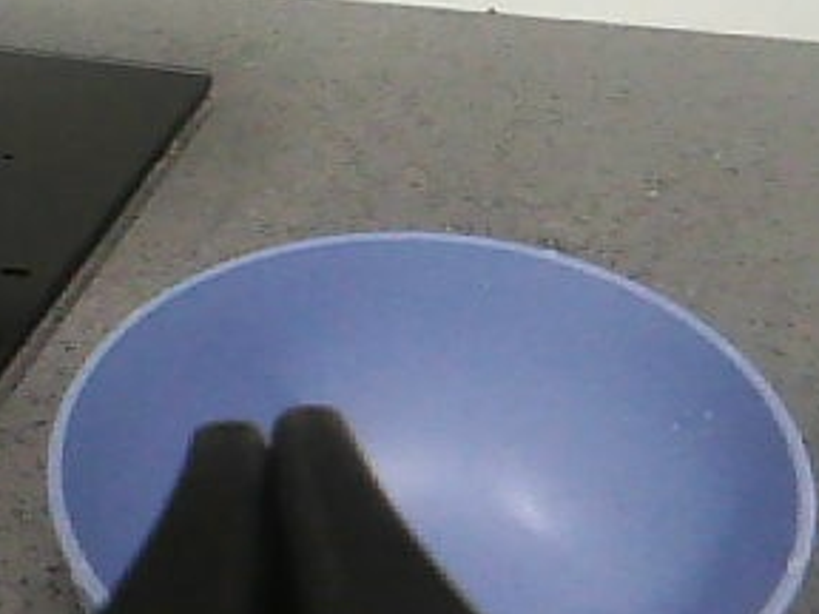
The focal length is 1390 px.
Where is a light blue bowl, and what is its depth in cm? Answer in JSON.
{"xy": [595, 467], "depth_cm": 33.4}
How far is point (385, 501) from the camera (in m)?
0.095
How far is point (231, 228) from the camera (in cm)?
48.7
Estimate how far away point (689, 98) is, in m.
0.561
